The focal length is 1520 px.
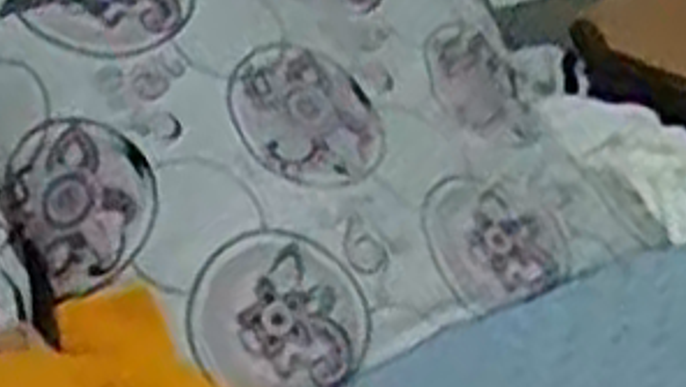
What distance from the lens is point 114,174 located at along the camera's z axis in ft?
5.088

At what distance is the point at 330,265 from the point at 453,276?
0.458 ft

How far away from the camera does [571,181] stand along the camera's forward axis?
182.3 cm

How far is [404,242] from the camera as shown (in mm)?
1651

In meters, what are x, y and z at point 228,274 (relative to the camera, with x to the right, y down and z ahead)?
(-0.117, 0.082, 1.548)

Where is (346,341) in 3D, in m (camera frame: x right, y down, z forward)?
(0.003, 0.154, 1.588)

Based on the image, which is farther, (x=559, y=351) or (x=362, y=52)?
(x=362, y=52)

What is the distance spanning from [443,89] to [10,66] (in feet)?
1.693

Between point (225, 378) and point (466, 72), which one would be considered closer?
point (225, 378)

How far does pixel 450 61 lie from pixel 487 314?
0.349m

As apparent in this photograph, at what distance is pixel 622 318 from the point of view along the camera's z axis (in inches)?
63.18

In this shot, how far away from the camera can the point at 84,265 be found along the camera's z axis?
1522mm

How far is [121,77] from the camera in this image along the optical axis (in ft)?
5.372

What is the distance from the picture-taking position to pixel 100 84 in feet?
5.383

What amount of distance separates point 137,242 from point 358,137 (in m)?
0.297

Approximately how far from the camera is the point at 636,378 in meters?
1.492

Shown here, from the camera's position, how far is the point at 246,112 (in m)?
1.626

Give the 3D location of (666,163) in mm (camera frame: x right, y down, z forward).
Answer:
(435, -41, 2075)

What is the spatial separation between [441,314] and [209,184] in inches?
11.17

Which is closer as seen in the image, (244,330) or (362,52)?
(244,330)

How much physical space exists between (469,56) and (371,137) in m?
0.229
